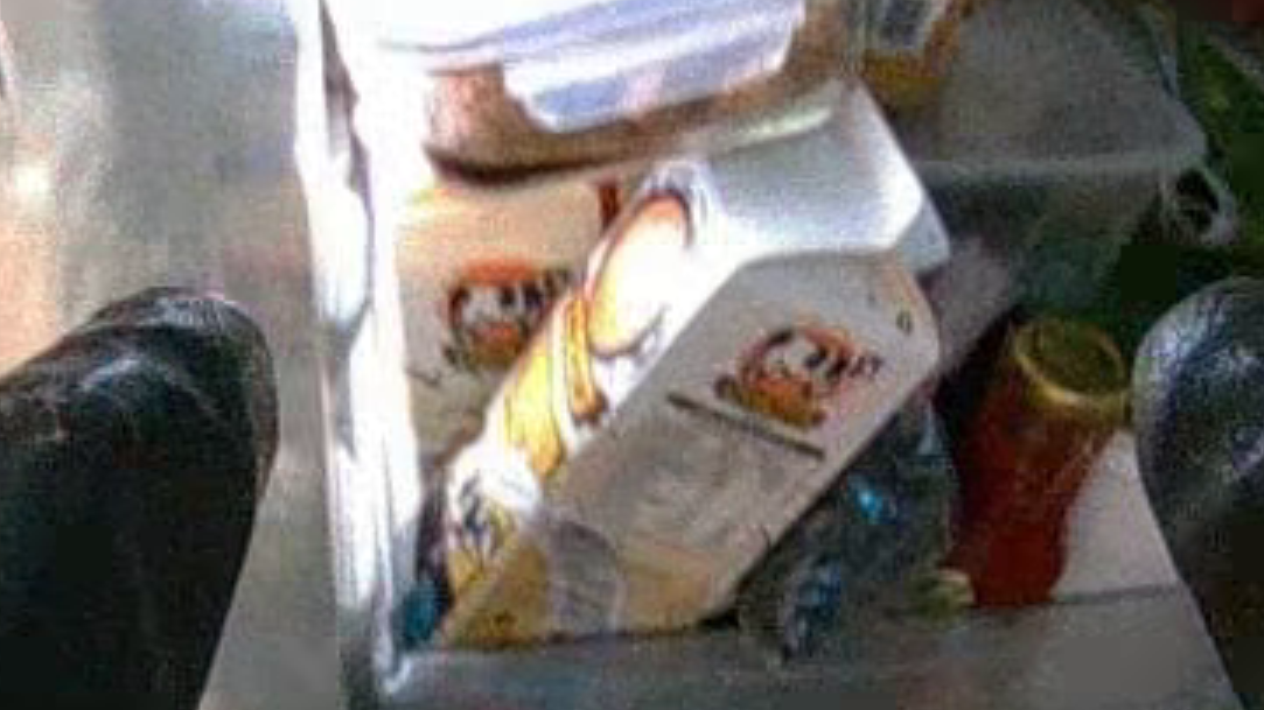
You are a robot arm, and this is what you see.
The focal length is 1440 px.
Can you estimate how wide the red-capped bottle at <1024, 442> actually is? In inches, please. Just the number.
1.5
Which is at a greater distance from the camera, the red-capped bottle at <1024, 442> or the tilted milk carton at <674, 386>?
red-capped bottle
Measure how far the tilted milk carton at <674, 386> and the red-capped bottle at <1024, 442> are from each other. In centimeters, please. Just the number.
12.0
